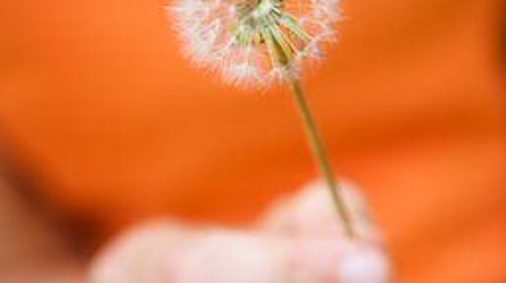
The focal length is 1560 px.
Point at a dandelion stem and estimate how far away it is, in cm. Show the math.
Pixel: (319, 154)
Endpoints: (288, 69), (351, 236)
Size in the image = √((351 - 288)² + (236 - 69)²) = 178 px
True size ≈ 4.1 cm
Distance from the camera = focal length × true size / size in the image = 1560 × 4.1 / 178 = 35.9 cm
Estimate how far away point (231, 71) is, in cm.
34.9
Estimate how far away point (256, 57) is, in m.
0.349
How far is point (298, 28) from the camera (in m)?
0.348
